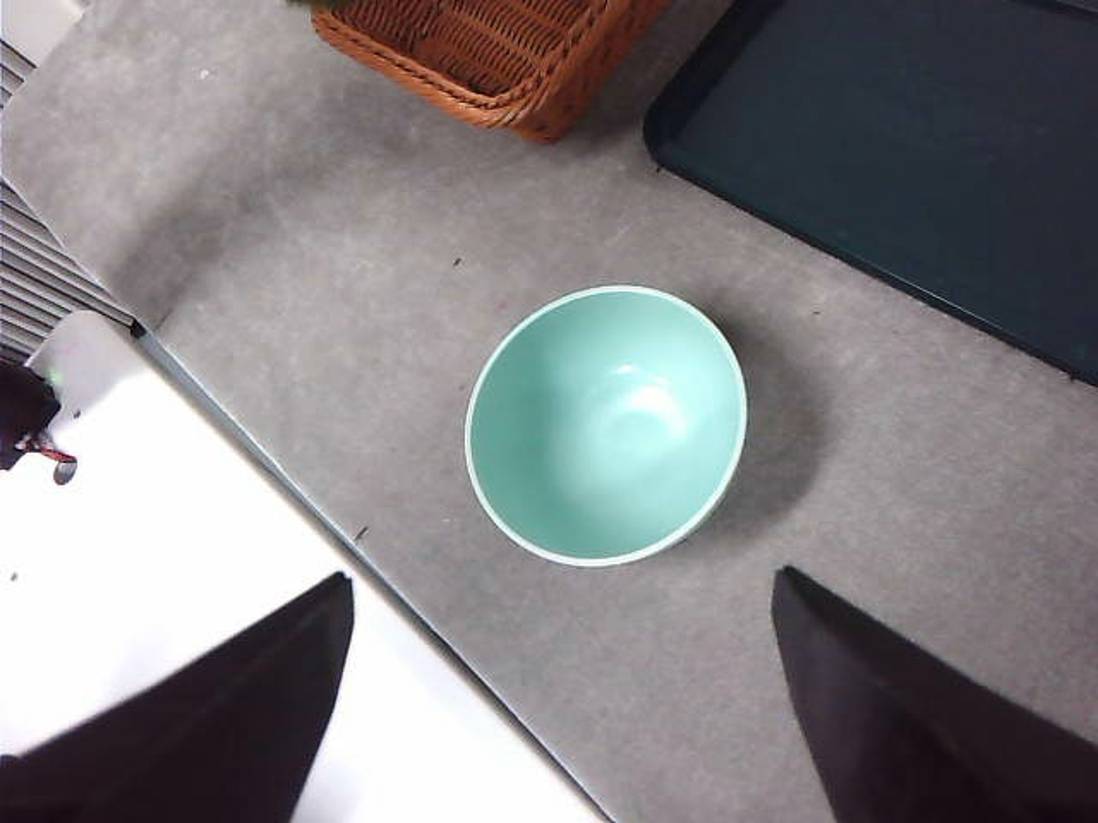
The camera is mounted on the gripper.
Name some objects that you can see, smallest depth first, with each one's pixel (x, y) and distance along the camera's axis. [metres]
black tray: [946, 151]; 0.356 m
mint green bowl: [608, 424]; 0.368 m
brown wicker basket: [530, 67]; 0.458 m

